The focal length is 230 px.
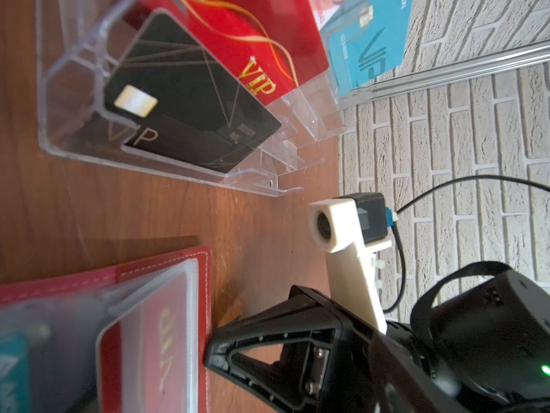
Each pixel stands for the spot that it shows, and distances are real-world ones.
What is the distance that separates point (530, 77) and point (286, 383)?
0.872m

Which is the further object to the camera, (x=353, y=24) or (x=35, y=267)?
(x=353, y=24)

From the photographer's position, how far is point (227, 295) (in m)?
0.160

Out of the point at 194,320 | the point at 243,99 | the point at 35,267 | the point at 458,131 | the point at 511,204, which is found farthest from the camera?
the point at 458,131

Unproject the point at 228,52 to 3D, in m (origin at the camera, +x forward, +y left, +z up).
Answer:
(0.096, 0.019, 0.058)

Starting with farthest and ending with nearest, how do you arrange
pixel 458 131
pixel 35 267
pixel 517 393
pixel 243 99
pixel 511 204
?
pixel 458 131
pixel 511 204
pixel 517 393
pixel 243 99
pixel 35 267

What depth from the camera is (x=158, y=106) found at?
0.256 ft

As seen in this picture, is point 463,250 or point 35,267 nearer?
point 35,267

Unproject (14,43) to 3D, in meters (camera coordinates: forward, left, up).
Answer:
(0.066, 0.077, 0.045)

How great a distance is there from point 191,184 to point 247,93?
0.060 m

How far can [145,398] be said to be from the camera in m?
0.079

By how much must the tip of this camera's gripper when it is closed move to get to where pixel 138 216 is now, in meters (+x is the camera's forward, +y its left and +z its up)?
(0.008, 0.056, 0.050)

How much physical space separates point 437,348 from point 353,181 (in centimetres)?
61.7

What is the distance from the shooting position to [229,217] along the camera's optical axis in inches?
6.57

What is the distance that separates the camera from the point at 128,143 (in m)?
0.085

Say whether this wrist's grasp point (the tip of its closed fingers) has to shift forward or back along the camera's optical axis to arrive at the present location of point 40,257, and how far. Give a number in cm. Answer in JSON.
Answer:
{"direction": "back", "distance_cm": 2.4}

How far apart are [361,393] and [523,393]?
9.5 centimetres

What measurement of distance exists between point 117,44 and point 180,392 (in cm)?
13.2

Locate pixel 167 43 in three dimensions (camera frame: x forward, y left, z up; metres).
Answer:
(0.064, 0.030, 0.042)

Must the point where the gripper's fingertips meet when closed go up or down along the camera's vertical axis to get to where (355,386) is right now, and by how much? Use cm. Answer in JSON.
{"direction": "down", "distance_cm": 4.6}

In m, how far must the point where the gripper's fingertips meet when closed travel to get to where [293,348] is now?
0.073

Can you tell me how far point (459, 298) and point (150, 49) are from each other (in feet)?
0.725

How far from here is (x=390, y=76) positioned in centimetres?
69.8

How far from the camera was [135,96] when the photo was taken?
0.233ft

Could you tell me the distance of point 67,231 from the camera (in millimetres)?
75

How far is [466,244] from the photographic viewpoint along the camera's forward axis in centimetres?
62.1

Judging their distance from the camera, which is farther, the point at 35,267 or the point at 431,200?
the point at 431,200
